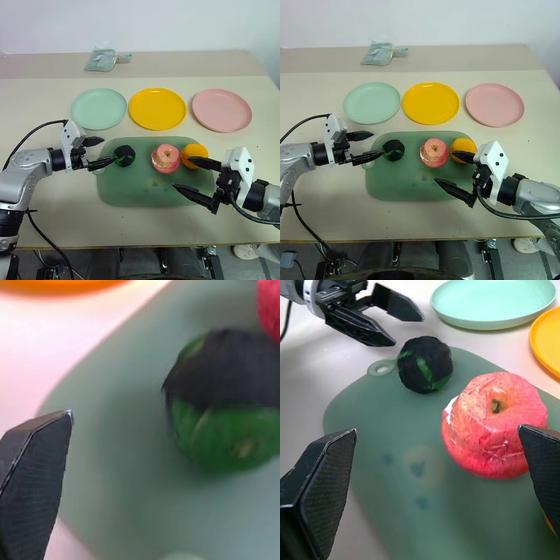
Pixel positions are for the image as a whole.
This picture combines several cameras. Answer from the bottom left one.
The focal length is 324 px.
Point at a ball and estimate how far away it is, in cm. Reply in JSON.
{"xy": [233, 401], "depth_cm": 12.0}
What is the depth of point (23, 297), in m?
0.21
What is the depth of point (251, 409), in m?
0.12
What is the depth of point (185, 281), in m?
0.26
